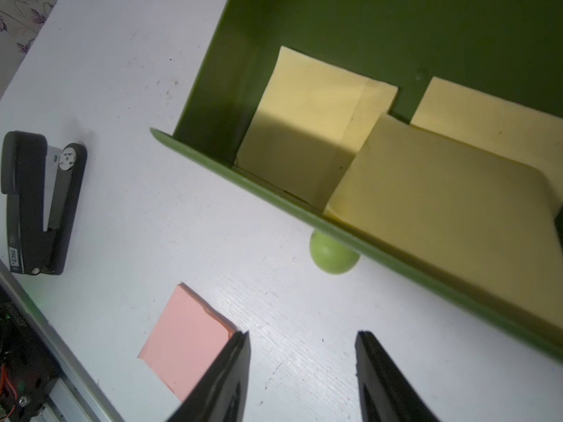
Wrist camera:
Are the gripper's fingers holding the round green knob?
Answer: No, the gripper's fingers are apart and are not holding the knob.
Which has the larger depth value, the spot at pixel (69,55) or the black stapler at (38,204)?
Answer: spot at pixel (69,55)
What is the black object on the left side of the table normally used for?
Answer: It is a stapler, normally used for fastening sheets of paper together with staples.
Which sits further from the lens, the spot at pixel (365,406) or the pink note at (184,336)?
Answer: pink note at (184,336)
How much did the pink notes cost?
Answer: The photo can't show what the pink notes cost, so I can't tell.
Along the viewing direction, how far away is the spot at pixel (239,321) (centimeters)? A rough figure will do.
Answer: 22
